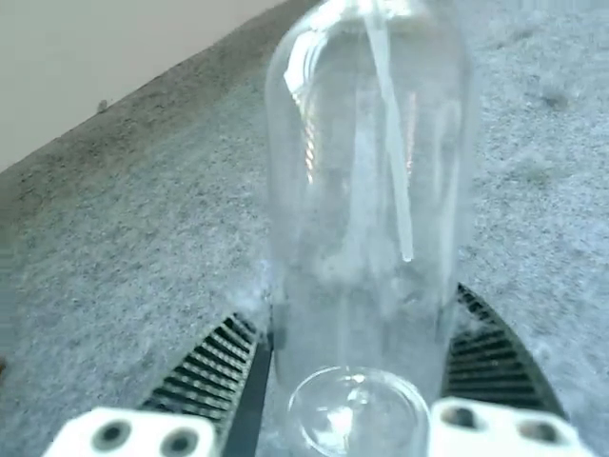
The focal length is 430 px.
How far is point (574, 129) from where the picture was taken?
1) 134.2 cm
2) 62.1 cm
3) 28.7 cm
=> 3
distance point (537, 40) and point (250, 179)
1) 17.5 cm
2) 27.8 cm
=> 2
Find the depth of point (513, 79).
1) 74.3 cm
2) 34.0 cm
=> 2
What depth does the camera see point (537, 40) at?
1) 23.7 cm
2) 37.3 cm
=> 2
Is point (250, 179) nearer than 70 cm to the camera or not?
1) Yes
2) No
=> 1
